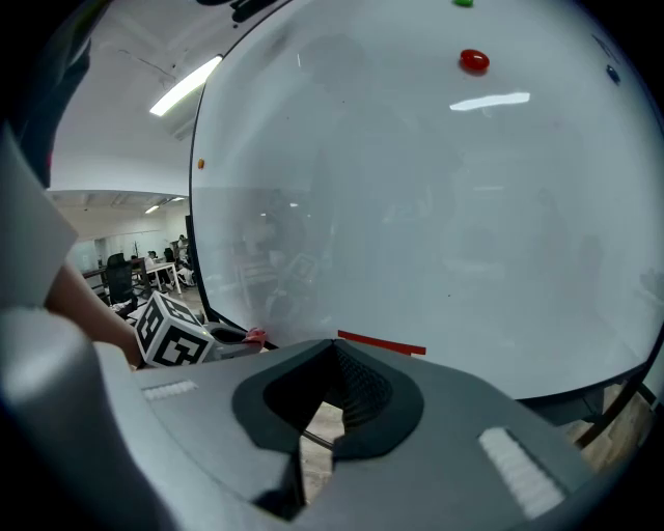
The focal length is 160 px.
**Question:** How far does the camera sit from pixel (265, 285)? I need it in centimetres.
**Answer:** Roughly 25.2 centimetres.

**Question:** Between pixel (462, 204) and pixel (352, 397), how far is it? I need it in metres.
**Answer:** My estimate is 0.166 metres.

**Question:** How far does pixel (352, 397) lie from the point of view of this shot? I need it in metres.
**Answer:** The depth is 0.078 metres.

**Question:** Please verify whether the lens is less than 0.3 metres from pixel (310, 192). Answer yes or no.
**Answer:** Yes

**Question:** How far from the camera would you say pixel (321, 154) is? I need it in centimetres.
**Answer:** About 15.5 centimetres from the camera.

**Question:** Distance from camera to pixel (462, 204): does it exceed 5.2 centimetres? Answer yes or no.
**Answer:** Yes

